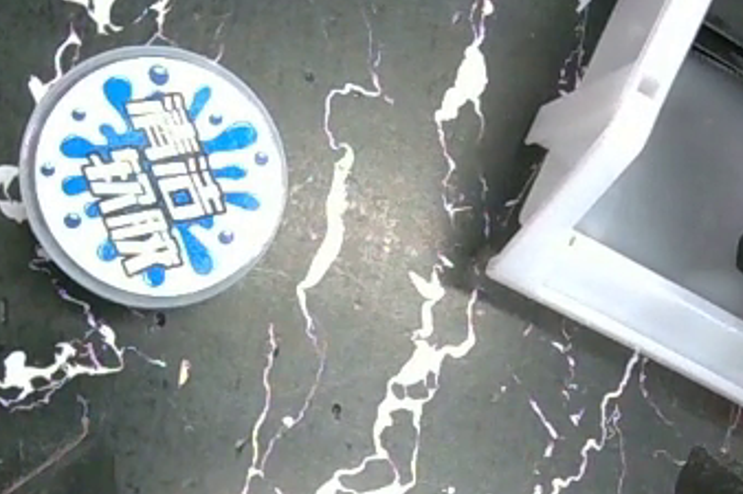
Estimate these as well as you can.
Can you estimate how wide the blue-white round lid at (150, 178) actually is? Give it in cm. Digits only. 6.2
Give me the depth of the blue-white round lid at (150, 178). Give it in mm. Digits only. 231
